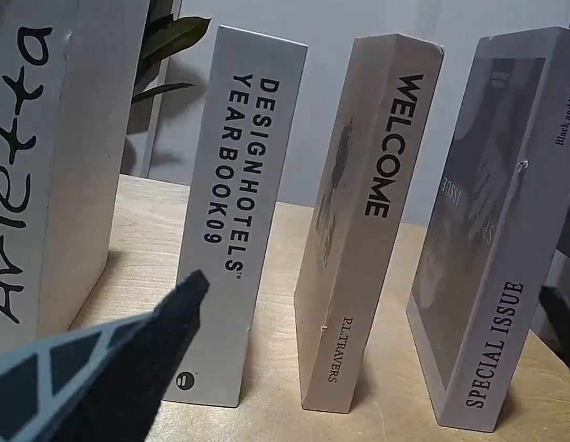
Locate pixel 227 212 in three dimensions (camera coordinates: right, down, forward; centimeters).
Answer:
(-3.3, -0.4, 28.7)

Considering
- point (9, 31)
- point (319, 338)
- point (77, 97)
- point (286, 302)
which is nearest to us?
point (9, 31)

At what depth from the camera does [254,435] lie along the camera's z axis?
12.09 inches

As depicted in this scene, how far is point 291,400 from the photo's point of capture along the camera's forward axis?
13.57 inches

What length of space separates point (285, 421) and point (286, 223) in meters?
0.37

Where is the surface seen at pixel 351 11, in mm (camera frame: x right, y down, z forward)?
(207, -711, 1686)

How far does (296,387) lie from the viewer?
0.36 meters

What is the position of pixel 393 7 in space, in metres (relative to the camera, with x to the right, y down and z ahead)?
(0.357, -0.738, 1.689)

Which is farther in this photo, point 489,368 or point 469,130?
point 469,130

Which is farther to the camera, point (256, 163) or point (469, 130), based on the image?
point (469, 130)

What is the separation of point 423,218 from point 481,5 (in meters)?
0.75

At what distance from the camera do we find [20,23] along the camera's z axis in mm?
245

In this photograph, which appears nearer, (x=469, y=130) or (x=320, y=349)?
(x=320, y=349)

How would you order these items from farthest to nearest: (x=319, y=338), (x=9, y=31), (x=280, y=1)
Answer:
(x=280, y=1) > (x=319, y=338) > (x=9, y=31)

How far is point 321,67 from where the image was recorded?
68.44 inches

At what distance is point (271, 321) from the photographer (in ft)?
1.43

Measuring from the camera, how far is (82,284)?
38.6cm

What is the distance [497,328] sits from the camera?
1.040 feet

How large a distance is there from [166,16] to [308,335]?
1.32m

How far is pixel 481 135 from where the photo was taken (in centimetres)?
37.0

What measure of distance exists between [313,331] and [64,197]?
0.566 feet

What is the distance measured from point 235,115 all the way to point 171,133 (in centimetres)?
157.2

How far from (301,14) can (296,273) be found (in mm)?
1363
